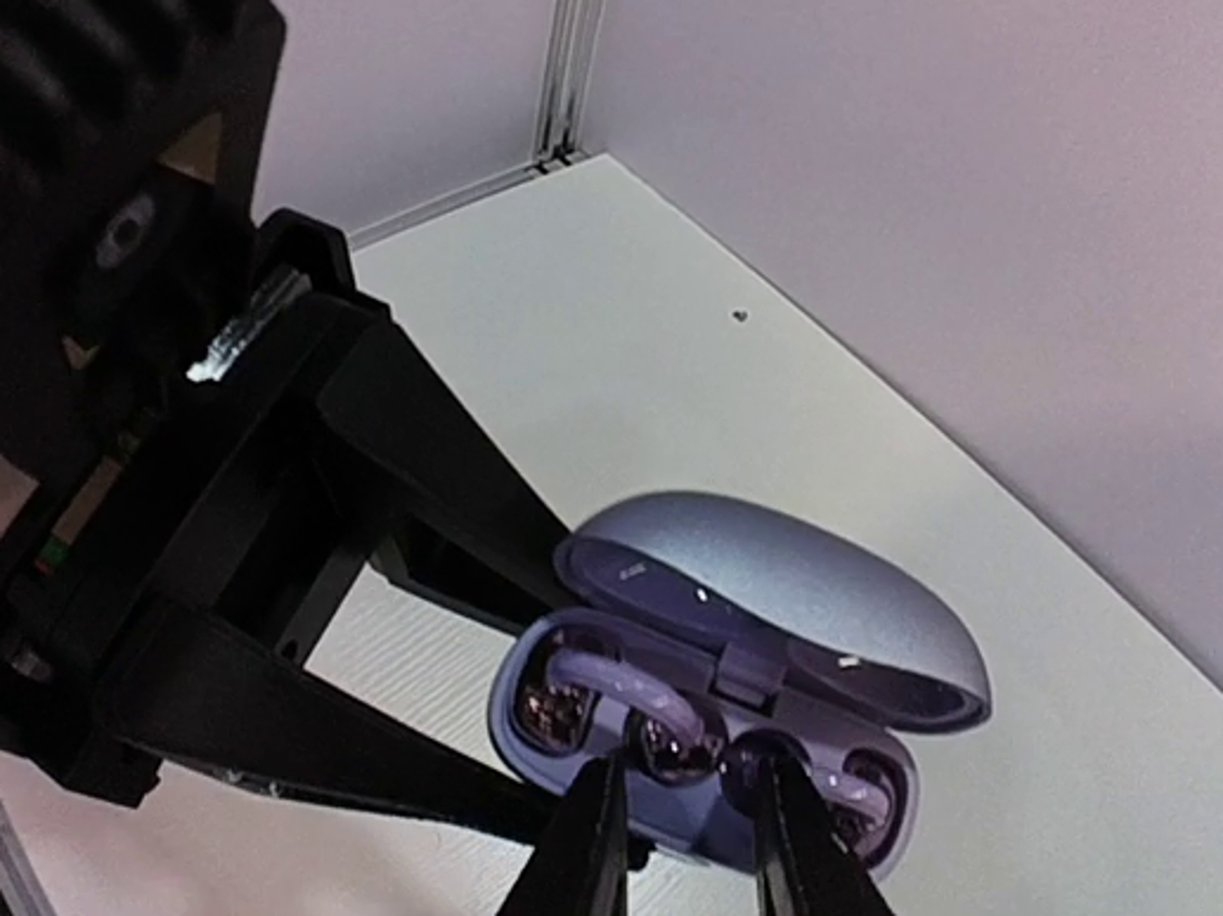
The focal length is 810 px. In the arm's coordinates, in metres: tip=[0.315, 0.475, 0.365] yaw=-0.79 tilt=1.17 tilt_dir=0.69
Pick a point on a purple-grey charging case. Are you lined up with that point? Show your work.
Purple-grey charging case: at (788, 633)
Going straight down, the gripper lands at: (687, 794)
Offset right in the picture ~ 0.008 m
Offset up in the picture ~ 0.016 m
Picture right, in the arm's axes = (cos(yaw), sin(yaw)) = (cos(-0.79), sin(-0.79)) = (0.704, -0.710)
Picture up, in the arm's axes = (-sin(yaw), cos(yaw)) = (0.710, 0.704)
Move = offset right * picture right + offset up * picture up = 0.008 * (0.704, -0.710) + 0.016 * (0.710, 0.704) = (0.017, 0.006) m
Goal = tip + move = (0.315, 0.475) + (0.017, 0.006) = (0.332, 0.481) m
Distance to move = sqrt(0.017**2 + 0.006**2) = 0.018 m
Lined up (within 0.02 m)? 0.018 < 0.02, so yes
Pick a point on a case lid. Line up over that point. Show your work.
Case lid: at (710, 569)
Going straight down, the gripper lands at: (687, 794)
Offset right in the picture ~ -0.001 m
Offset up in the picture ~ 0.023 m
Picture right, in the arm's axes = (cos(yaw), sin(yaw)) = (cos(-0.79), sin(-0.79)) = (0.704, -0.710)
Picture up, in the arm's axes = (-sin(yaw), cos(yaw)) = (0.710, 0.704)
Move = offset right * picture right + offset up * picture up = -0.001 * (0.704, -0.710) + 0.023 * (0.710, 0.704) = (0.016, 0.017) m
Goal = tip + move = (0.315, 0.475) + (0.016, 0.017) = (0.331, 0.492) m
Distance to move = sqrt(0.016**2 + 0.017**2) = 0.023 m
Lined up before the move (within 0.02 m)? 0.023 >= 0.02, so no
